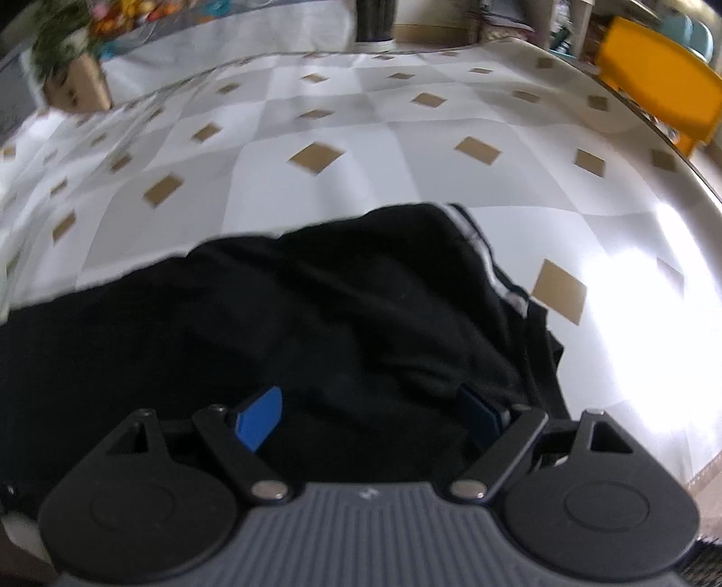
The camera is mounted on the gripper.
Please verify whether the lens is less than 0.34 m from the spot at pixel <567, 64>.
No.
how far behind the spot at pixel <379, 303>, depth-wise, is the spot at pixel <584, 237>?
By about 0.069 m.
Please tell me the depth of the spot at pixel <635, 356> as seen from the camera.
0.198 m, roughly.
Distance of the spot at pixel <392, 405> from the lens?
0.172 m.
